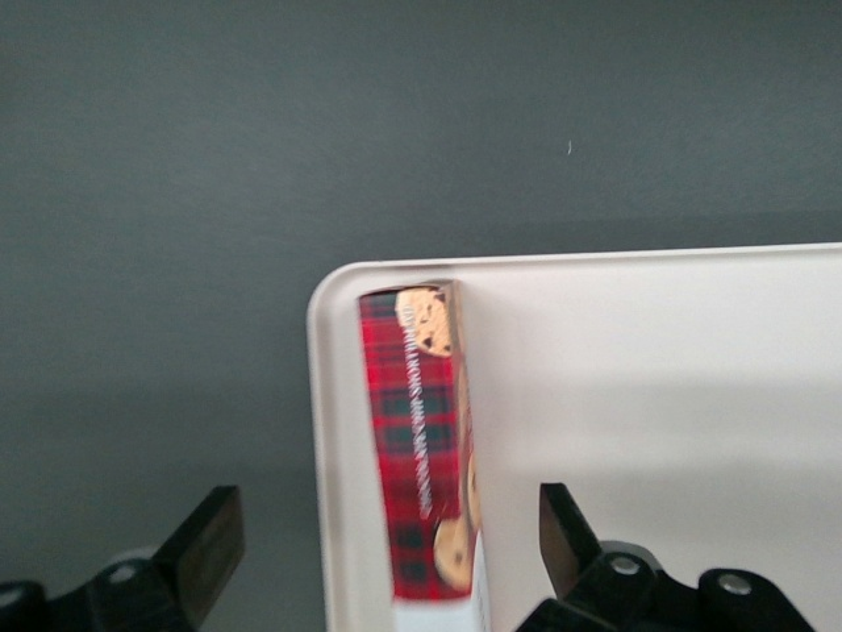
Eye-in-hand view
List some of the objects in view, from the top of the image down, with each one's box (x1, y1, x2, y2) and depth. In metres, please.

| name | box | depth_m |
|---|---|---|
| white tray | [308, 245, 842, 632] | 0.272 |
| red plaid cookie box | [359, 282, 485, 610] | 0.199 |

